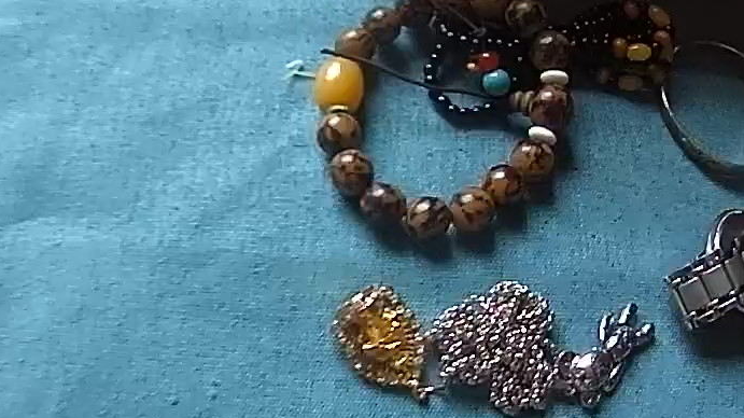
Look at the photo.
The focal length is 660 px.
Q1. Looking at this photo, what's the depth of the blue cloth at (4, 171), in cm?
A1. 17.3 centimetres or so.

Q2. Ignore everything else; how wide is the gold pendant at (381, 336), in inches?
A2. Close to 0.8 inches.

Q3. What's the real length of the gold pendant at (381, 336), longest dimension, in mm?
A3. It comes to about 31 millimetres.

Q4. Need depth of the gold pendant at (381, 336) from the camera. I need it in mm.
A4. Estimated at 155 millimetres.

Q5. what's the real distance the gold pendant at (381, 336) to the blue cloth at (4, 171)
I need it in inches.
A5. I'd say 4.5 inches.

